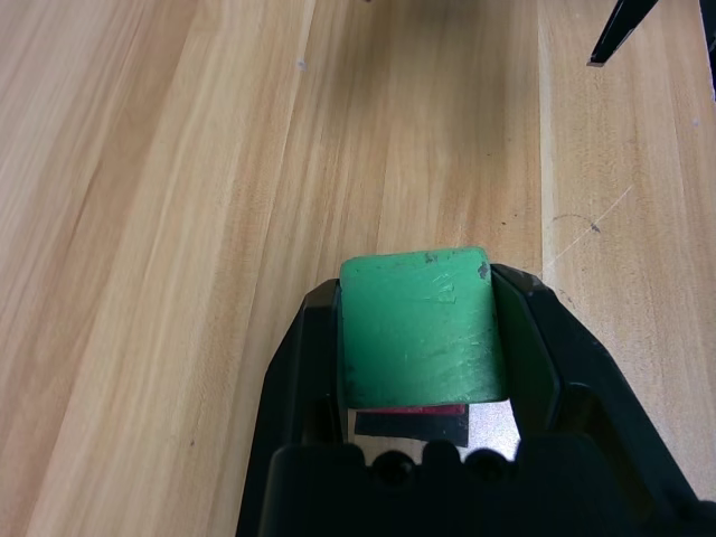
pixel (86,442) camera range (centimetres) = 20.6
pixel (625,517) distance from viewpoint (centimetres) = 5.3
deeper of pixel (553,103) and pixel (426,337) = pixel (553,103)
measured depth of pixel (366,163) (centimetres) = 24.1
